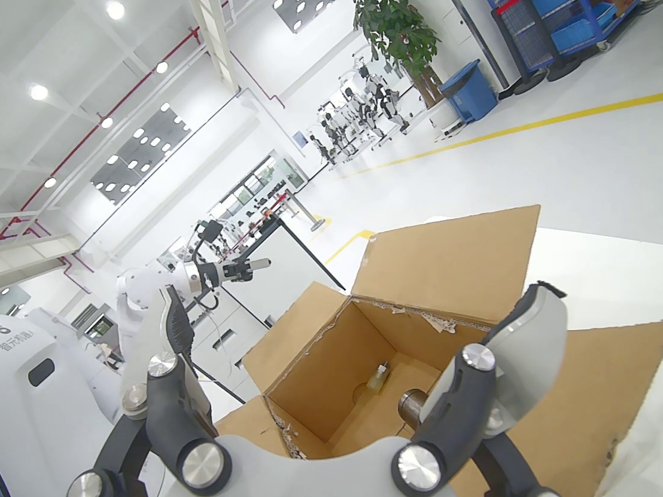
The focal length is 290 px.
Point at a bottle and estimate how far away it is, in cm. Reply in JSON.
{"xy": [379, 377], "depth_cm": 52.7}
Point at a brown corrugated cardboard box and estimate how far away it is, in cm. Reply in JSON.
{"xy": [430, 289], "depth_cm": 35.9}
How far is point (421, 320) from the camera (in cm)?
38.8
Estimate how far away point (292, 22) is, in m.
5.61
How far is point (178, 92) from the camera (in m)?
5.57
